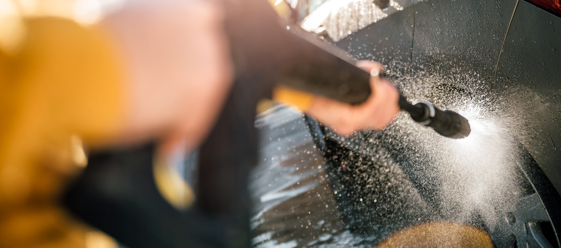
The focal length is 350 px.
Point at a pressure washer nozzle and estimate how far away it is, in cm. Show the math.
Location: (437, 119)
Endpoints: (399, 102), (469, 132)
Apparent span = √((469 - 399)² + (132 - 102)²) = 76 px
Actual span ≈ 10.5 cm
Depth = focal length × actual span / apparent span = 350 × 10.5 / 76 = 48.4 cm
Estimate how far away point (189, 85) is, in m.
0.233
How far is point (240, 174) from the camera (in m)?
0.259
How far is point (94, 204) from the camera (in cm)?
21.9
